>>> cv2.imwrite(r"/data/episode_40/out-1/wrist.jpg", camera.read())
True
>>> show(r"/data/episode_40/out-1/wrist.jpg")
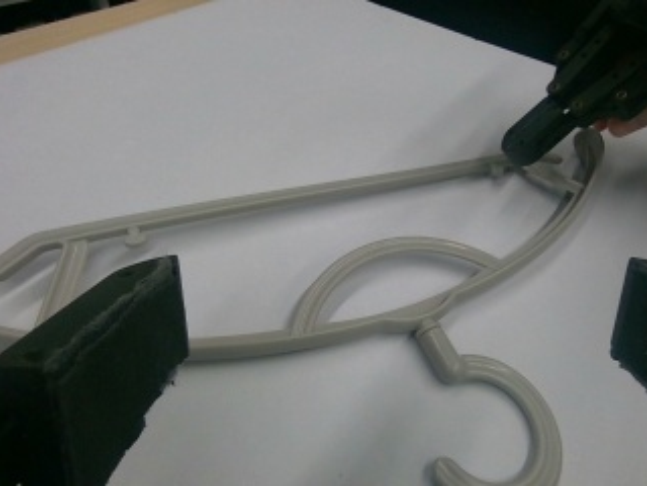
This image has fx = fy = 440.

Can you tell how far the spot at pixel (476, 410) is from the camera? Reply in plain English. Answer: The camera is 19.1 centimeters from the spot at pixel (476, 410).
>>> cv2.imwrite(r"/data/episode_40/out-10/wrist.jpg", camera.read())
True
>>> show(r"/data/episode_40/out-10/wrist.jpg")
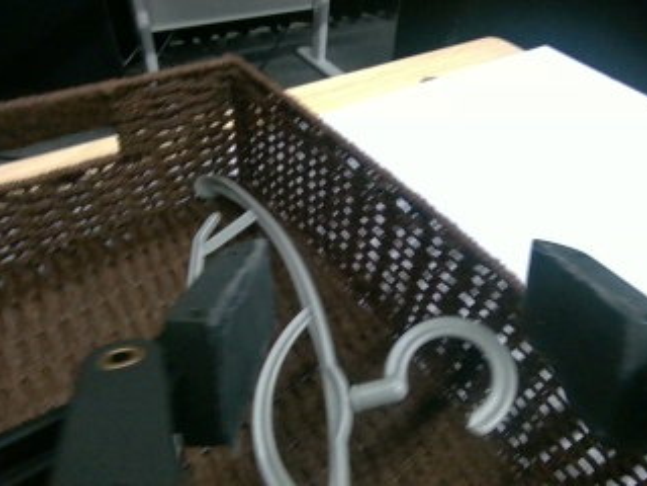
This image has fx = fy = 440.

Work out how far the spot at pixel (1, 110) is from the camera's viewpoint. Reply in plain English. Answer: Roughly 26.2 centimeters.
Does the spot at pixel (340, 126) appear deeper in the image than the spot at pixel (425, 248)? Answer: Yes
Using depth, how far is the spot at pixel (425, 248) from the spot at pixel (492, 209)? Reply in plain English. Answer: Approximately 21.1 centimeters.
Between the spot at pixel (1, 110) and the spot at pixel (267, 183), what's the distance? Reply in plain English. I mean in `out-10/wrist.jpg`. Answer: Looks like 17.2 centimeters.
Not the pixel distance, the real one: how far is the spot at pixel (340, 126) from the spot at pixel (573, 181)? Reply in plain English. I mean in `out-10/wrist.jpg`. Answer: They're about 26.6 centimeters apart.
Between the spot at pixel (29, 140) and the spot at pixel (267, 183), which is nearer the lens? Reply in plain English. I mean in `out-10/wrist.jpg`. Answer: The spot at pixel (29, 140) is closest.
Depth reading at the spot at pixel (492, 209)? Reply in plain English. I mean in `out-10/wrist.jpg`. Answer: I'd say 41.9 centimeters.
